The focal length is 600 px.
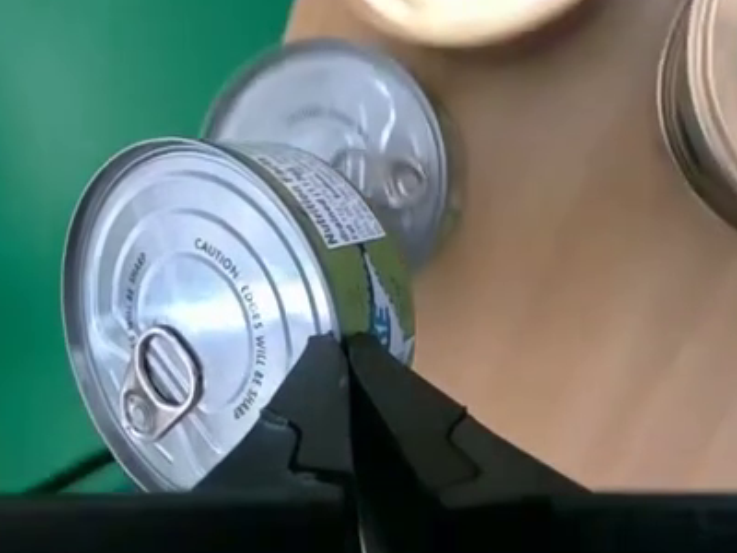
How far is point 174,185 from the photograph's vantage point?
0.120 meters

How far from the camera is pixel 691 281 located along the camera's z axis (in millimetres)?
188

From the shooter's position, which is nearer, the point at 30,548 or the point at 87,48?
the point at 30,548

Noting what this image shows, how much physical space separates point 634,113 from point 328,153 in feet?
0.294

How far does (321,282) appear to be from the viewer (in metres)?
0.110

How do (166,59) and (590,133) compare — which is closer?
(590,133)

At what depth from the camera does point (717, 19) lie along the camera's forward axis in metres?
0.105

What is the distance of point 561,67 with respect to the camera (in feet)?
0.623

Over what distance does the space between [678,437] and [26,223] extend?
334 mm

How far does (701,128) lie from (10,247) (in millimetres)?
358

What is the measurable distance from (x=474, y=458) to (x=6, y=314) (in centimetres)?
36.9

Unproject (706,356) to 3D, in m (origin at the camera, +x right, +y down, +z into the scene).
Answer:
(0.097, 0.023, 0.189)

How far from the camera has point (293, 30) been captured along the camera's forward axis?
0.720 ft

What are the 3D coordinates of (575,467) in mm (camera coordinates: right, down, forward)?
(66, 61, 206)

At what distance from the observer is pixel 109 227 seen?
130 millimetres

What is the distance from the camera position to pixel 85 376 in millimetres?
138

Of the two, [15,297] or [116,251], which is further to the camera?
[15,297]

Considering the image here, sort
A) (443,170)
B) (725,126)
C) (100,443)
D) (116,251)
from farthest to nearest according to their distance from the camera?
(100,443)
(443,170)
(116,251)
(725,126)

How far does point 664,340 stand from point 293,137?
0.419 feet

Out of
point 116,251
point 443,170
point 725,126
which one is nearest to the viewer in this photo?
point 725,126

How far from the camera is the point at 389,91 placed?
0.584 ft

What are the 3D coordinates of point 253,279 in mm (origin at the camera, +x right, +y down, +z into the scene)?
(-23, 1, 115)

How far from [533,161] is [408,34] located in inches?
2.34
